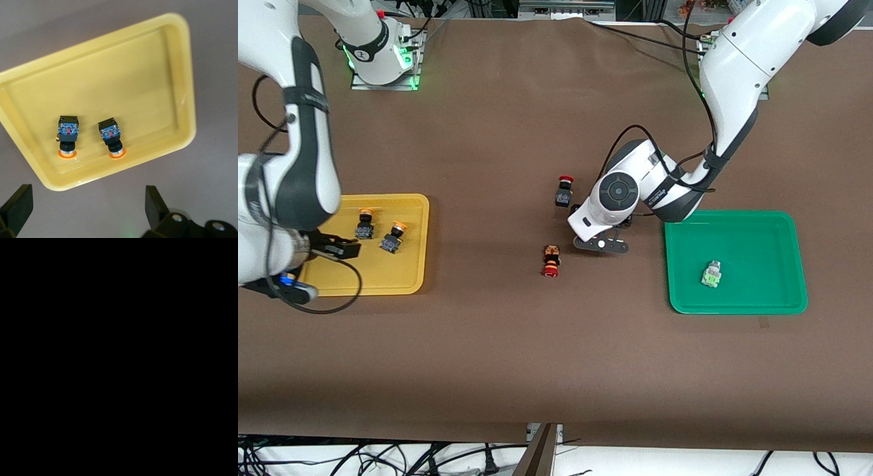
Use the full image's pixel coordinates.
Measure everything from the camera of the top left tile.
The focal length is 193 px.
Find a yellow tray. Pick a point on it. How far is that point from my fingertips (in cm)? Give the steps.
Where the fingertips would meet: at (91, 189), depth: about 16.4 cm
Yellow tray: at (107, 83), depth: about 34.4 cm
Ahead = object depth - fingertip depth = 34.4 - 16.4 = 18.0 cm
Right of the fingertips: about 1.8 cm
Down from the fingertips: about -12.4 cm
Total distance = sqrt(ahead^2 + right^2 + down^2) = sqrt(18.0^2 + 1.8^2 + (-12.4)^2) = 21.9 cm
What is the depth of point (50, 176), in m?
0.40
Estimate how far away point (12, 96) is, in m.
0.32
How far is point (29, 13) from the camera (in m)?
0.28
